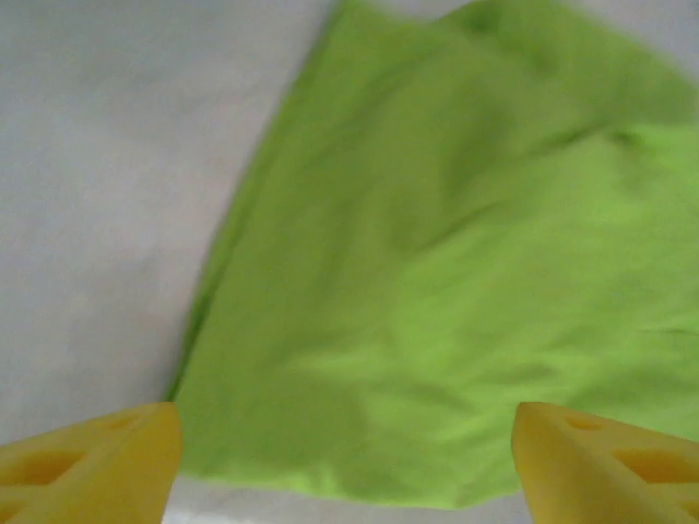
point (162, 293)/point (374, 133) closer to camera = Point (162, 293)
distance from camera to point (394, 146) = 10.1 inches
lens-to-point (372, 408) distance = 9.7 inches
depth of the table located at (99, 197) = 8.3 inches
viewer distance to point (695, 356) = 12.2 inches
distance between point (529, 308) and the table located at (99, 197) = 9.7 inches
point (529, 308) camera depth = 10.1 inches
